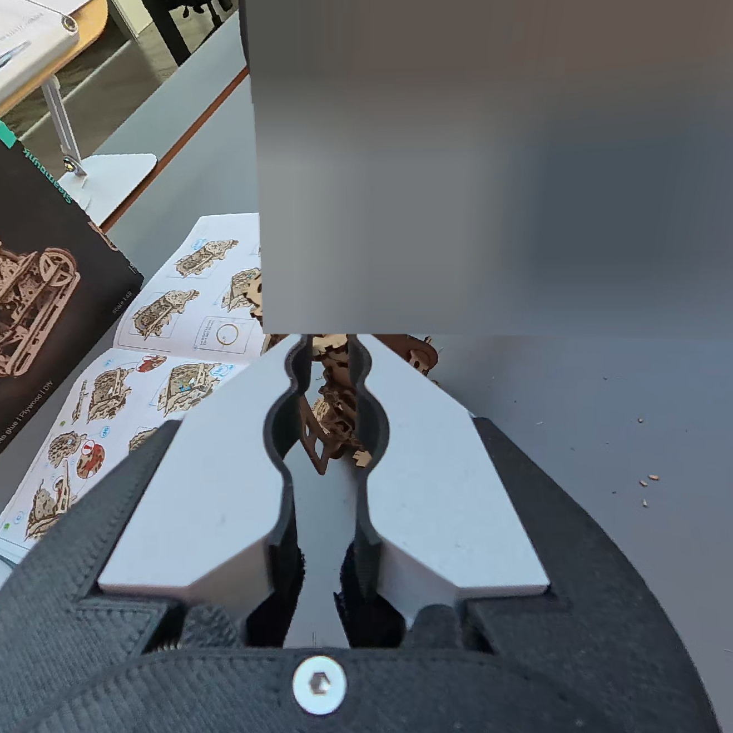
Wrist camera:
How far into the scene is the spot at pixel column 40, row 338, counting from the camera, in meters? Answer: 0.309
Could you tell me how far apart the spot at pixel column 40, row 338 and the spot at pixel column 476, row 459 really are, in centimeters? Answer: 34.4
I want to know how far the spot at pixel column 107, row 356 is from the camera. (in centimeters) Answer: 32.4
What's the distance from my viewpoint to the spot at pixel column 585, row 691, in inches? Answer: 2.1
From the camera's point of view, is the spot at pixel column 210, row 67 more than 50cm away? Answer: yes
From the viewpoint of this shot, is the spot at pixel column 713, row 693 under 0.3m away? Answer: yes
